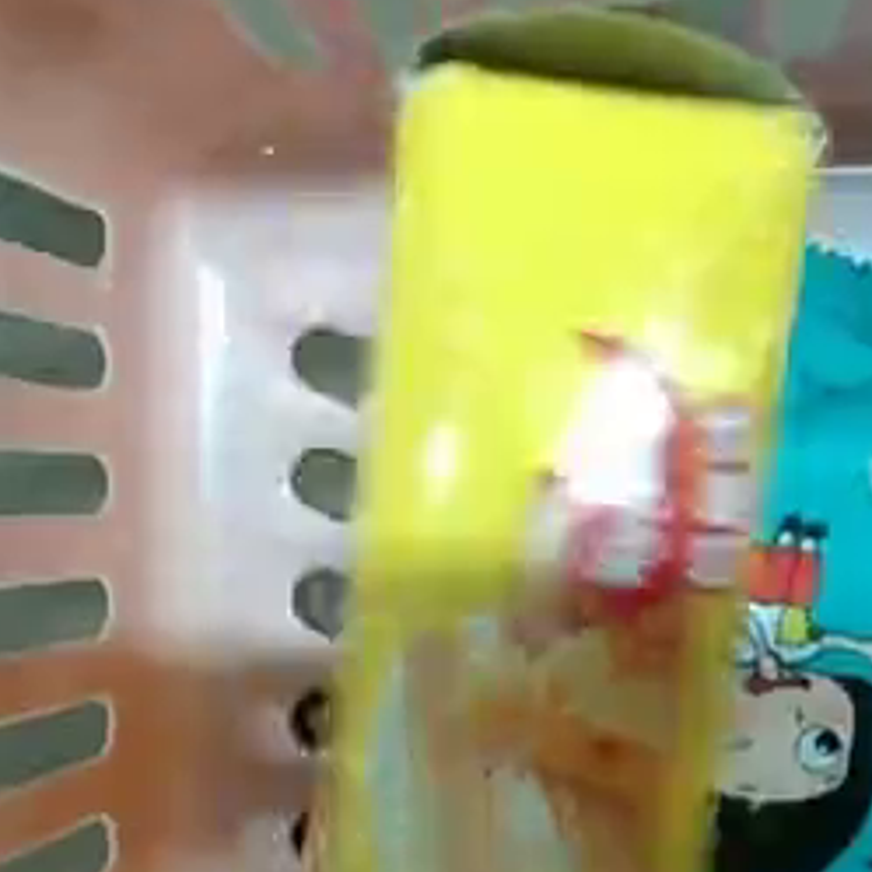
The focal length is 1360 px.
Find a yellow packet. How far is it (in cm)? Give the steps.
Pixel: (551, 670)
Endpoints: (338, 691), (724, 739)
Size in the image = √((724 − 338)² + (739 − 691)²) = 389 px
Physical size ≈ 3.1 cm
Distance = focal length × physical size ÷ size in the image = 1360 × 3.1 ÷ 389 = 10.8 cm
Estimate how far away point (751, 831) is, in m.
0.16
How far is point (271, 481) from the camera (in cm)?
20.4
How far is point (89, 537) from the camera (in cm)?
18.3
